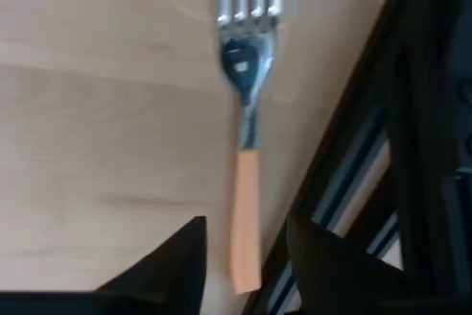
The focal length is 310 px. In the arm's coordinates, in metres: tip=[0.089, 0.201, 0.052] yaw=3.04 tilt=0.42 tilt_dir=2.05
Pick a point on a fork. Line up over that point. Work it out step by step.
Fork: at (247, 17)
Going straight down, the gripper lands at: (211, 140)
Error right in the image ≈ 0.016 m
Error up in the image ≈ 0.053 m
Image right, in the arm's axes = (cos(yaw), sin(yaw)) = (cos(3.04), sin(3.04)) = (-0.995, 0.101)
Image up, in the arm's axes = (-sin(yaw), cos(yaw)) = (-0.101, -0.995)
Move = error right × image right + error up × image up = 0.016 × (-0.995, 0.101) + 0.053 × (-0.101, -0.995) = (-0.021, -0.051) m
New position = tip + move = (0.089, 0.201) + (-0.021, -0.051) = (0.068, 0.150) m
Distance to move = √((-0.021)² + (-0.051)²) = 0.055 m
Lined up to begin with (within 0.02 m)? 0.055 ≥ 0.02, so no
